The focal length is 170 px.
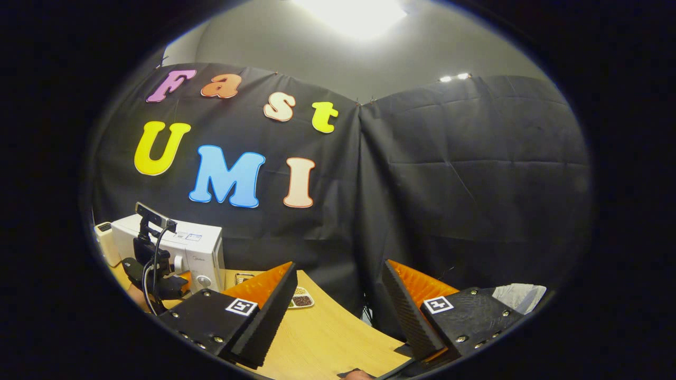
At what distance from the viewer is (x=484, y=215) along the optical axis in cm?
52.8

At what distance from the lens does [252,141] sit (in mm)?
745

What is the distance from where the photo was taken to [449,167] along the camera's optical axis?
2.188 feet

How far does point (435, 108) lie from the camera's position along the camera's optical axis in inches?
28.44

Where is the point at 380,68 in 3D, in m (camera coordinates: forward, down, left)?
(1.310, -1.535, -0.437)

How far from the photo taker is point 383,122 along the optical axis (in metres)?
0.99

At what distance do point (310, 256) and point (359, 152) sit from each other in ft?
2.58

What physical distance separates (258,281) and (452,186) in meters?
0.80

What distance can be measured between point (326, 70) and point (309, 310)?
1958 mm

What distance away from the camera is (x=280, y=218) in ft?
2.64

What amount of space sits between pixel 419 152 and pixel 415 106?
35.6 centimetres

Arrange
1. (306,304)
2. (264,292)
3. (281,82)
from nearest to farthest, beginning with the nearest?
(264,292) → (306,304) → (281,82)

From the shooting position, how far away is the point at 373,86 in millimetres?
1431

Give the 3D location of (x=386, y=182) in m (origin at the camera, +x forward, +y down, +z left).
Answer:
(0.928, -0.073, -0.265)

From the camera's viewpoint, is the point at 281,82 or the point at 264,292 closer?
the point at 264,292

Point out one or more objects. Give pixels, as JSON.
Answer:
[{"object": "table", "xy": [327, 343]}]

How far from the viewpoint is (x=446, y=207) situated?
658mm
